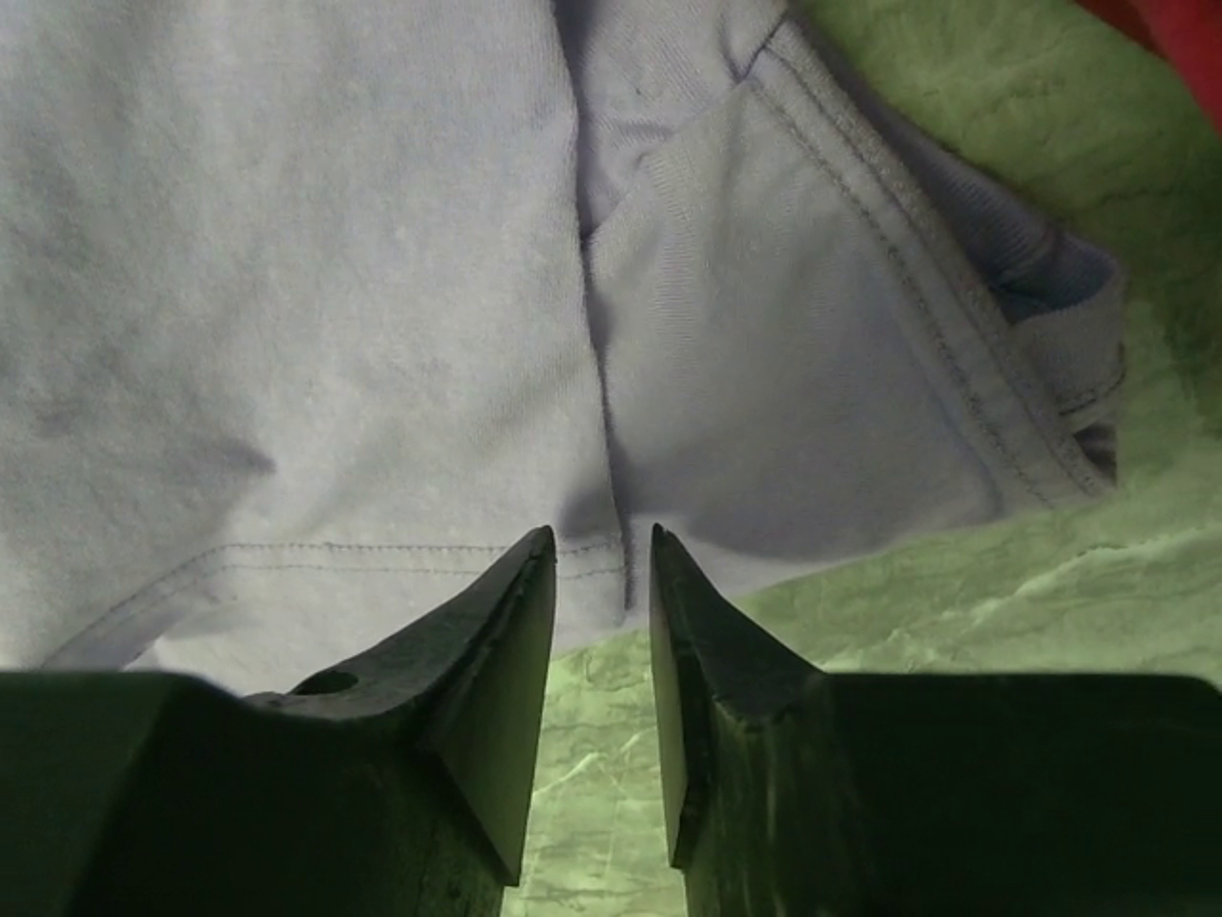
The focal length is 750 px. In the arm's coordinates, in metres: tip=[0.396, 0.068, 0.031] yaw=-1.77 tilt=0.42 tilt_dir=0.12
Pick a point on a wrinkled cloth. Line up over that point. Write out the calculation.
Wrinkled cloth: pixel (388, 287)
Where the gripper would land: (608, 521)
Gap right in the image: about -0.039 m
Gap up in the image: about 0.049 m
Image right, in the arm's axes = (cos(yaw), sin(yaw)) = (cos(-1.77), sin(-1.77)) = (-0.198, -0.980)
Image up, in the arm's axes = (-sin(yaw), cos(yaw)) = (0.980, -0.198)
Move = gap right * image right + gap up * image up = -0.039 * (-0.198, -0.980) + 0.049 * (0.980, -0.198) = (0.056, 0.029) m
New position = tip + move = (0.396, 0.068) + (0.056, 0.029) = (0.452, 0.097) m
Length of the move = sqrt(0.056^2 + 0.029^2) = 0.063 m
Already lined up (within 0.02 m)? 0.063 >= 0.02, so no
